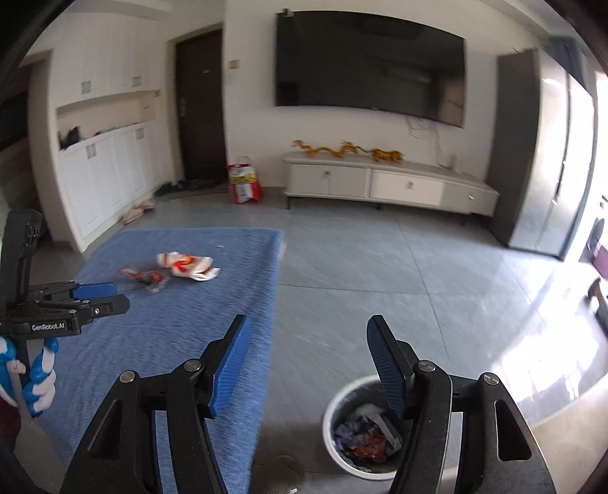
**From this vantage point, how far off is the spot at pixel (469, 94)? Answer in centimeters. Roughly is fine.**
about 124 centimeters

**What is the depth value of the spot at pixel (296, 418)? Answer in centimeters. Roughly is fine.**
about 59 centimeters

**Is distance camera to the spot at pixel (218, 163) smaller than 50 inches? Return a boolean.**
false

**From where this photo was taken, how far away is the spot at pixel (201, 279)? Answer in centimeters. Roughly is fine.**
about 41 centimeters

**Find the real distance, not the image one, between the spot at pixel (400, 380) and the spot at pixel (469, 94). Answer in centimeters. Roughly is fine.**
about 226 centimeters

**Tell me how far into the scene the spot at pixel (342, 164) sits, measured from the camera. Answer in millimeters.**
about 1568 millimeters

